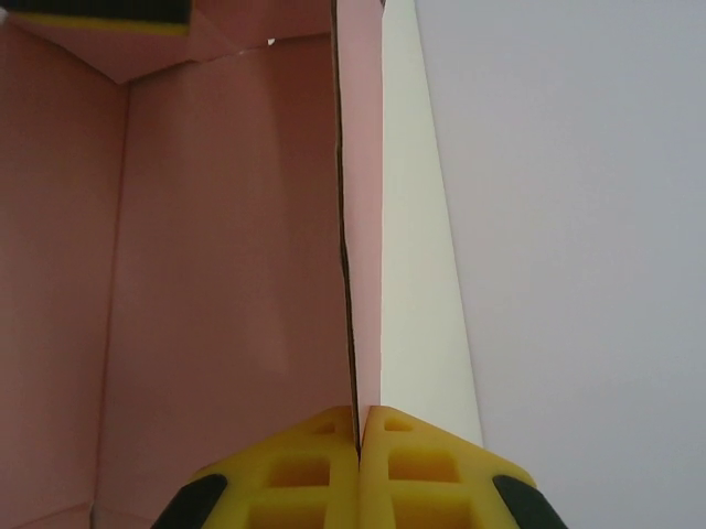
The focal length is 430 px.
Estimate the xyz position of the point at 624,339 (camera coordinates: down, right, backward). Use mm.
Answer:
(78, 277, -439)

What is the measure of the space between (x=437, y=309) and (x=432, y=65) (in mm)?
257

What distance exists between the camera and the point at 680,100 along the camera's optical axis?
36.2cm

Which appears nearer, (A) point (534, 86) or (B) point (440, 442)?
(B) point (440, 442)

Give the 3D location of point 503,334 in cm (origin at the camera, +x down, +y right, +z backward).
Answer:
(8.3, 17.3, -50.2)

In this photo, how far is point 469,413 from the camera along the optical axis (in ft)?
1.688

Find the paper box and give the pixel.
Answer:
(222,277)

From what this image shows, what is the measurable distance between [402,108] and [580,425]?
40.1 cm

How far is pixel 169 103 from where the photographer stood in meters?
0.159

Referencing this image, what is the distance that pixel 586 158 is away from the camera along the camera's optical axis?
16.08 inches

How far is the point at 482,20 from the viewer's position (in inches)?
16.44

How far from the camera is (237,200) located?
15.0cm

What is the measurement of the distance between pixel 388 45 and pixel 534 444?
476 millimetres

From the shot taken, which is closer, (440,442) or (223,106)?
(440,442)

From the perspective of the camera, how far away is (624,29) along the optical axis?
0.366 m

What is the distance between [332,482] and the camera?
0.204 ft

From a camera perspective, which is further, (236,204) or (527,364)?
(527,364)

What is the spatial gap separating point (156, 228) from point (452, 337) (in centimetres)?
38.5
